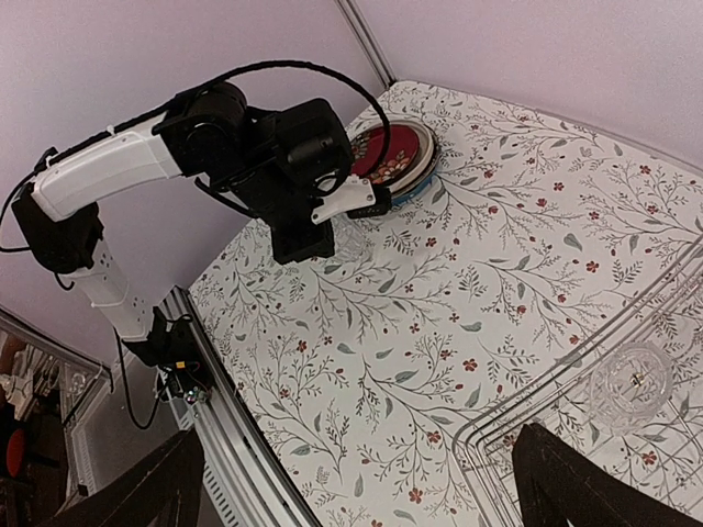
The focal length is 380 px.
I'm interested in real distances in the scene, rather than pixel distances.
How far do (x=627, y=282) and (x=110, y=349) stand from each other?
101.6 centimetres

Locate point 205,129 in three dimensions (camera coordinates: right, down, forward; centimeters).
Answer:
(-11.9, -10.7, 27.5)

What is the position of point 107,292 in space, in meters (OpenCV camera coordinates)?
(-0.340, 0.043, 0.441)

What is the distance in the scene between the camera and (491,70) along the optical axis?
2.002 feet

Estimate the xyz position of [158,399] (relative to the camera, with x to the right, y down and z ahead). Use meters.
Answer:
(-0.381, 0.269, 0.634)

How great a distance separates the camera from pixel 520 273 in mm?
452

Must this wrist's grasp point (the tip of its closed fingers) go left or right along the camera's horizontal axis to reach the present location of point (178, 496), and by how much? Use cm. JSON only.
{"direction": "left", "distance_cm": 4.7}

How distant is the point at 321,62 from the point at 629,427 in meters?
0.865

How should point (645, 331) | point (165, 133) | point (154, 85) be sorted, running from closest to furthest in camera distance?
point (165, 133) < point (645, 331) < point (154, 85)

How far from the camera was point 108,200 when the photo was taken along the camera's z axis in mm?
630

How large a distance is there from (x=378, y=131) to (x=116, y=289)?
517mm

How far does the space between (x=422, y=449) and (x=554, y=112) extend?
1.927 feet

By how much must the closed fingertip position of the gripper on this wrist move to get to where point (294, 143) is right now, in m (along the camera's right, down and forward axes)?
(-0.053, -0.157, 0.223)

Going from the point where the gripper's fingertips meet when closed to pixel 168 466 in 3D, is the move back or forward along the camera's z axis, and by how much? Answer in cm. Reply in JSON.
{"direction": "back", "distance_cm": 2.0}

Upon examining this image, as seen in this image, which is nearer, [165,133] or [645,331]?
[165,133]

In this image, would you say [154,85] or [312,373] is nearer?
[312,373]

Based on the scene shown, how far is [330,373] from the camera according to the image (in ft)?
1.664

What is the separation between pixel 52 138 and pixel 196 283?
435 millimetres

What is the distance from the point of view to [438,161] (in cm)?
62.5

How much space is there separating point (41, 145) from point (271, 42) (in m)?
0.502

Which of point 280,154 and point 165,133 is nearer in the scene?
point 165,133

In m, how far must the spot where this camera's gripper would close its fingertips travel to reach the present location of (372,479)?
0.371

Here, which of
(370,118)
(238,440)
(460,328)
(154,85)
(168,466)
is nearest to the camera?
(168,466)

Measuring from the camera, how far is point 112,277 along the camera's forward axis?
443 mm

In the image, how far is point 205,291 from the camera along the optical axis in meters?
0.744

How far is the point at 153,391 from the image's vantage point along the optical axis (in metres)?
0.658

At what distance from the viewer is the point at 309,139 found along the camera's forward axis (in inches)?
12.49
